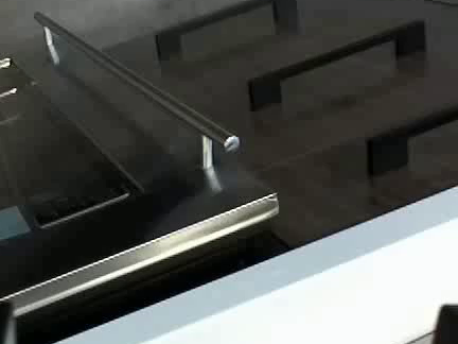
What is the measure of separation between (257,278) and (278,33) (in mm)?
586

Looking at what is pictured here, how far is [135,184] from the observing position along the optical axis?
66.6 centimetres

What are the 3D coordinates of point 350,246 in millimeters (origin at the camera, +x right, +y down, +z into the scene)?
(85, 55, 587)

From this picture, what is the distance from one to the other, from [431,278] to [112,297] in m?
0.235

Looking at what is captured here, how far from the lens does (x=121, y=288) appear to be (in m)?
0.563

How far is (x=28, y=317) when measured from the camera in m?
0.535

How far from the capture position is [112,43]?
1333 millimetres

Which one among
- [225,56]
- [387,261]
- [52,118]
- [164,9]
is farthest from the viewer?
[164,9]

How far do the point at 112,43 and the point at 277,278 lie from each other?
855 mm

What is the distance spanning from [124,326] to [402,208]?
23.5 centimetres

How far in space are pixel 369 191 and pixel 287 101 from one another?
0.234 m

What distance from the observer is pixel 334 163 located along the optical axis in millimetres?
717

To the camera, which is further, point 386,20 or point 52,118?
point 386,20

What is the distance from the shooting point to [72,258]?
555mm

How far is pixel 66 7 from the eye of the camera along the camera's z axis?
1282mm

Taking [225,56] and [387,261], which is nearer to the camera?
[387,261]

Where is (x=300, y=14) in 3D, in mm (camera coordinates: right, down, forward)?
(94, -219, 1165)

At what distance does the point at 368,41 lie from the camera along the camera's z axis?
0.941 metres

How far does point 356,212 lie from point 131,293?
0.191 metres

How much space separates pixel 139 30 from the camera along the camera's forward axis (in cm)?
134.6

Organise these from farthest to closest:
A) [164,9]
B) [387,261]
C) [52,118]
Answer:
[164,9] → [52,118] → [387,261]

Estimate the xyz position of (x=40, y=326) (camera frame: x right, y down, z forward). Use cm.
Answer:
(-13.5, 11.1, 54.5)

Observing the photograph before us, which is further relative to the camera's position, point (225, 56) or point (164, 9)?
point (164, 9)
